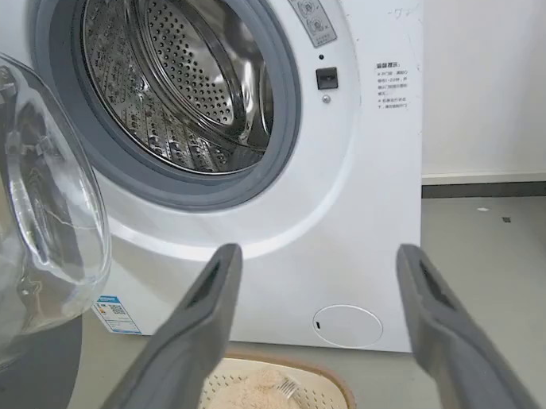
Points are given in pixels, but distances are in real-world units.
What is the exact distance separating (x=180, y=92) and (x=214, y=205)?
0.397 m

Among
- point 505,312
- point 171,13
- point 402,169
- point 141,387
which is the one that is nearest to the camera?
point 141,387

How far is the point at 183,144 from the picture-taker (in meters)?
0.864

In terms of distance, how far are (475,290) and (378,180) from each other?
0.443 meters

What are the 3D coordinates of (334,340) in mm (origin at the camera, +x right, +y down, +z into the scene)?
(105, 233, 651)

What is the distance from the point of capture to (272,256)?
57.0 cm

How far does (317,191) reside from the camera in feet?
1.663

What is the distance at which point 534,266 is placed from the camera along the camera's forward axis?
746mm

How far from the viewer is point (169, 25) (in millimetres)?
809

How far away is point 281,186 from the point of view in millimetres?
520

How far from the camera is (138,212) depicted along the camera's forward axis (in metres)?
0.618

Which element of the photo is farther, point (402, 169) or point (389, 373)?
point (389, 373)

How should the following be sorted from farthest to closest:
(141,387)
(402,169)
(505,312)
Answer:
(505,312), (402,169), (141,387)

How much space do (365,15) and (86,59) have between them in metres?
0.408

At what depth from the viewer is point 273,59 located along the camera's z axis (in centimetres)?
42.8

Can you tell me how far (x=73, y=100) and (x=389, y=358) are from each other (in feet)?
2.063

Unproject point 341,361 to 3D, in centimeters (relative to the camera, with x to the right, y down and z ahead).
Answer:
(12.0, 27.7, 66.4)

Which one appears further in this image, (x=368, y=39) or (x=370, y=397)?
(x=370, y=397)

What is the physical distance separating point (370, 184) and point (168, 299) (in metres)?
0.428

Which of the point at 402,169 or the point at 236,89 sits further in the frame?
the point at 236,89

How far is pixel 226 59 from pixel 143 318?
1.772 ft

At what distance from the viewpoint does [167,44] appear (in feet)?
2.704

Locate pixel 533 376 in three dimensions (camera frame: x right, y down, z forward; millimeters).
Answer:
(414, 274, 563)
